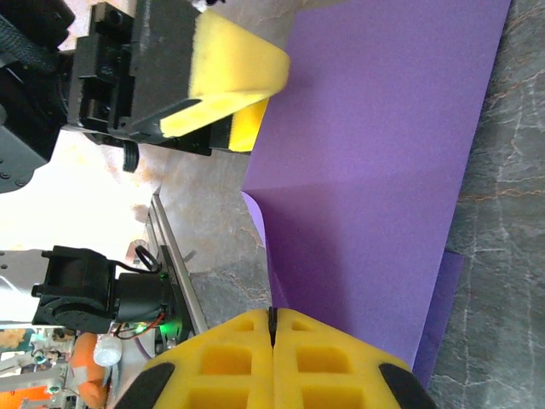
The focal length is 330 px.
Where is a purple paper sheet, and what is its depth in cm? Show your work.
Position in the image: (358, 159)
Edge pixels: (260, 130), (460, 182)
Size in the image = √((460 - 260)² + (182 - 130)²) = 207 px
Physical size ≈ 8.8 cm
Depth = focal length · physical size / size in the image = 330 · 8.8 / 207 = 14.0 cm
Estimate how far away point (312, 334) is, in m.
0.075
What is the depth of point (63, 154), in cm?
60.7
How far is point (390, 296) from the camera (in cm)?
12.0
